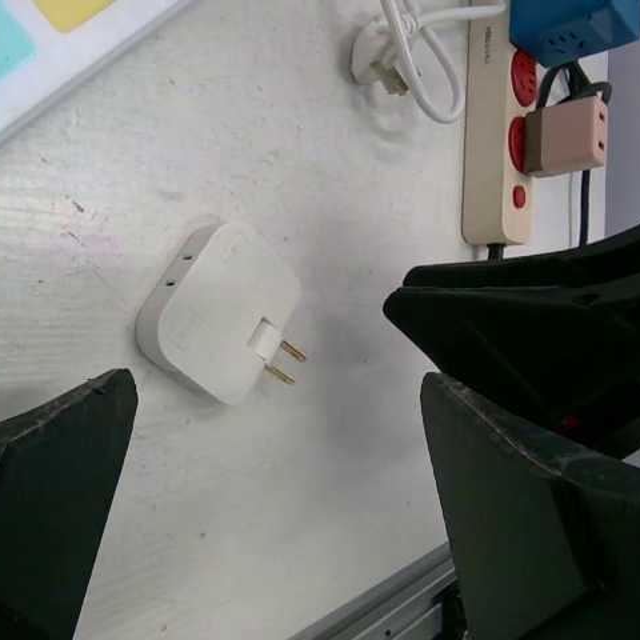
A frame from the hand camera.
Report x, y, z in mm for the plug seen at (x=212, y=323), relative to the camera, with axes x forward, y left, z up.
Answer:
(201, 32, 1)
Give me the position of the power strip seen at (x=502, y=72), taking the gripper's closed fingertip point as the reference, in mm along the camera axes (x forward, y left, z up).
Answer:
(191, -141, 182)
